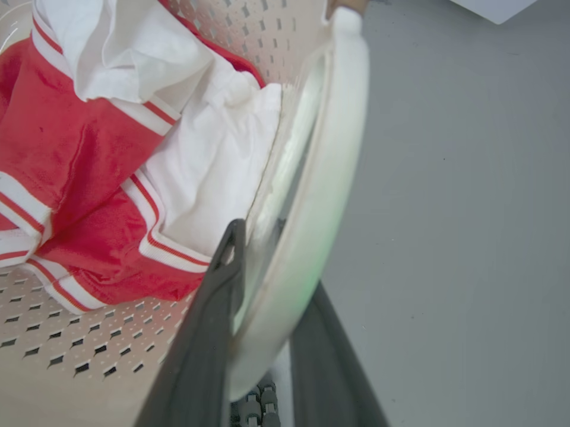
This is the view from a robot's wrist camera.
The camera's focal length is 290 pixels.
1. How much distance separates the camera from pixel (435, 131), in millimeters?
Around 333 millimeters.
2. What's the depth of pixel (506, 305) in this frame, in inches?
Roughly 13.4 inches.
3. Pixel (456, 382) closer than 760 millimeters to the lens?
Yes.
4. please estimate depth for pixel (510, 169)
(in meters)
The depth is 0.343 meters.
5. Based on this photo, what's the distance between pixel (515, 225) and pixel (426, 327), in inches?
The distance is about 6.0 inches.
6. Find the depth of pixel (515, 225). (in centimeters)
It's 34.4 centimeters away.
